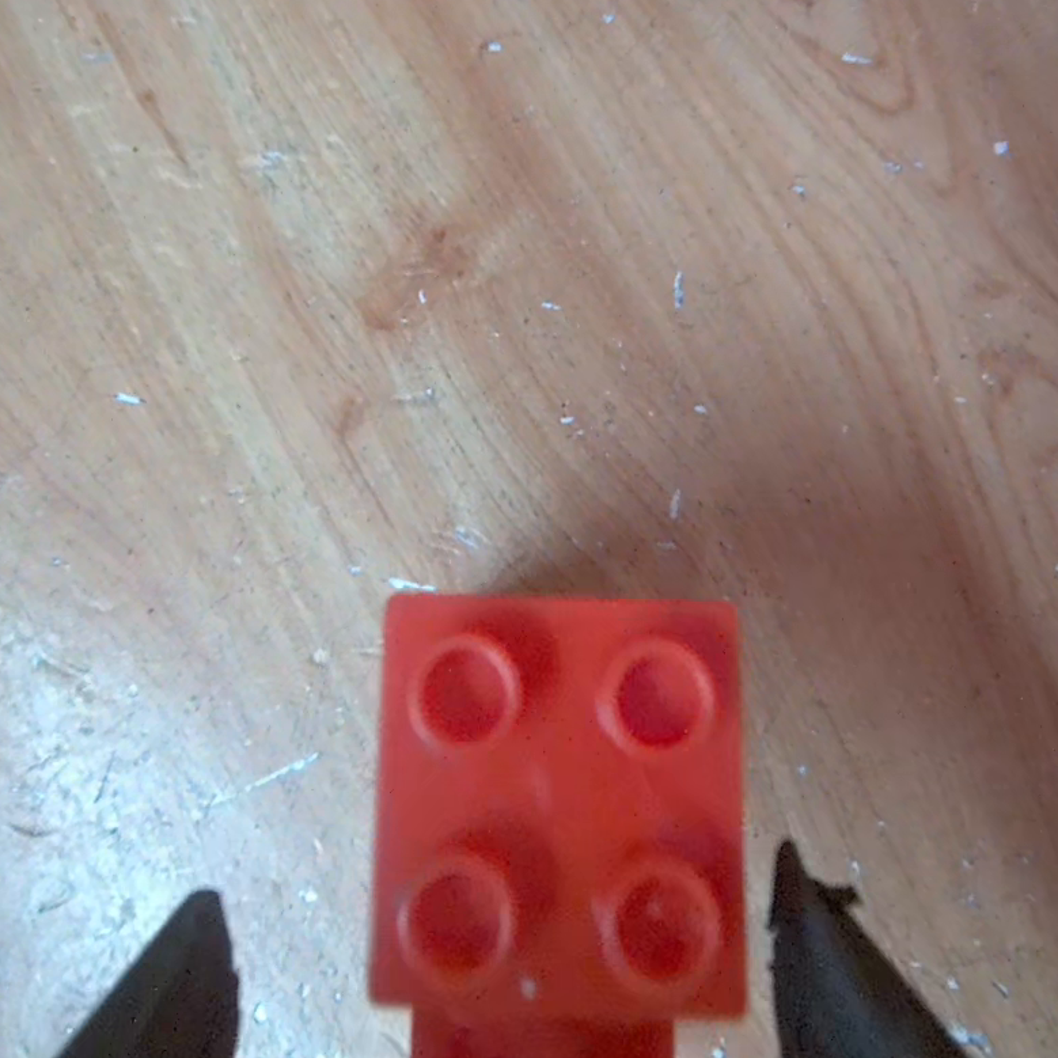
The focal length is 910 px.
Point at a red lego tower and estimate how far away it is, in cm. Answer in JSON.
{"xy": [562, 812], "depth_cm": 8.5}
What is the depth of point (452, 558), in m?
0.18
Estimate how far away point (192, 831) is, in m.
0.17
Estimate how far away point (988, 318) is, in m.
0.18
